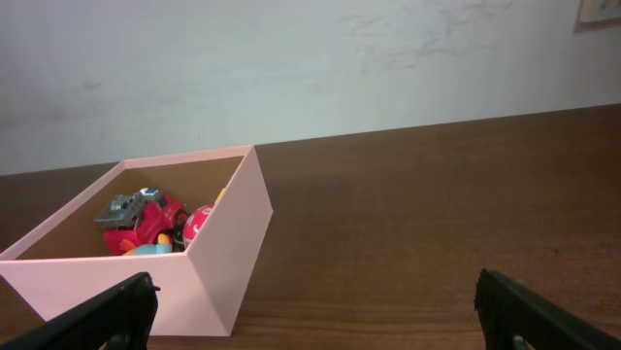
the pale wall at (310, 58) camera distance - 57.2 centimeters.
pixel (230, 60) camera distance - 59.2 centimeters.
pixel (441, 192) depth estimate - 40.1 centimeters.
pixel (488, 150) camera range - 47.5 centimeters.
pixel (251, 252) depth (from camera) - 34.8 centimeters.
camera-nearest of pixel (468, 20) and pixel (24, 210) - Pixel (468, 20).
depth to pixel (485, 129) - 53.4 centimeters.
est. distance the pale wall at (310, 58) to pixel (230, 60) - 15.3 centimeters.
